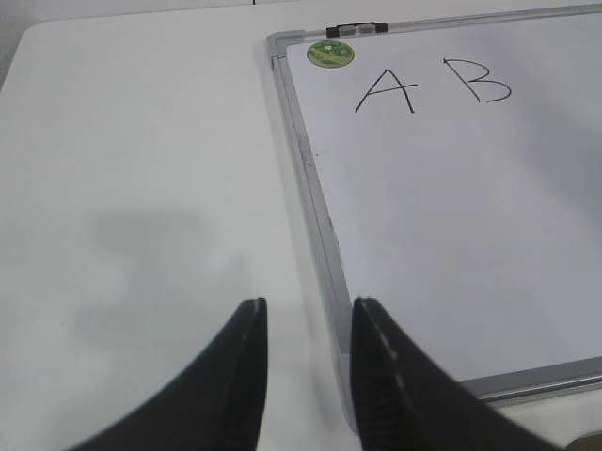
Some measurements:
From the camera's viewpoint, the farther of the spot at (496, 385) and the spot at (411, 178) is the spot at (411, 178).
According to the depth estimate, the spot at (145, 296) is 35.2 centimeters from the camera.
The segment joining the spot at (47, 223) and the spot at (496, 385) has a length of 37.1 centimeters.
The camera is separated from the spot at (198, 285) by 36.1 centimeters.
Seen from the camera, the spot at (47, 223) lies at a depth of 38.9 centimeters.
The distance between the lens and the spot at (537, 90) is 53.9 centimeters.
